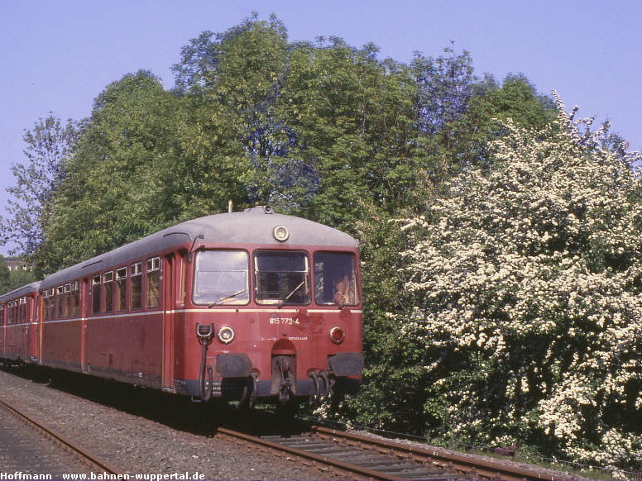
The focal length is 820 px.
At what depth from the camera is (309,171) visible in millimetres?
27748

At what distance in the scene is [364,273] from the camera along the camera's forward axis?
18181mm

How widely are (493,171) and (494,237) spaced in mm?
2151

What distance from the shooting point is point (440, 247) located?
17117 mm

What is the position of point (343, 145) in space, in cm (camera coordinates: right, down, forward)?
(77, -319, 2752)

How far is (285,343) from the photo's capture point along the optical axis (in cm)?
1209

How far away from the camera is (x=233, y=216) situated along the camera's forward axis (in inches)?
501

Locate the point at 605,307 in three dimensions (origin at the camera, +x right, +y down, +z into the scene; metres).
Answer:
(4.87, 1.15, 14.02)

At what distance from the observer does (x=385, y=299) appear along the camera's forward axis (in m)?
17.9

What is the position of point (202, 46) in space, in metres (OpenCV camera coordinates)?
(-5.77, -9.42, 39.57)

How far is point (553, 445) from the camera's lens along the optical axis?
15369 millimetres

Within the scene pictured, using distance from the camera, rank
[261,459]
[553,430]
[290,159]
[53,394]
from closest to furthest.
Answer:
[261,459], [553,430], [53,394], [290,159]

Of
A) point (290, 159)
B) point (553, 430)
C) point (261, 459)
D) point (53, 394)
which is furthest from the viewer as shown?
point (290, 159)

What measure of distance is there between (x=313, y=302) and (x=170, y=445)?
296 centimetres

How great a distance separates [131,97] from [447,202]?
117 feet

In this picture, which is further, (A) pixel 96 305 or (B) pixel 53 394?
(B) pixel 53 394

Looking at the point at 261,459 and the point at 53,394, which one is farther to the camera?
the point at 53,394

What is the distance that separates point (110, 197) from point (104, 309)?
22345 millimetres

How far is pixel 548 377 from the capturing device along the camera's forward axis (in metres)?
15.7

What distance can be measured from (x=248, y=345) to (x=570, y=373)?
20.7 ft

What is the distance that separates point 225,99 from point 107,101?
25012 millimetres

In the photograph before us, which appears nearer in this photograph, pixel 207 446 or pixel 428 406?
pixel 207 446

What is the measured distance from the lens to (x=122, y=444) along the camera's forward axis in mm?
11600
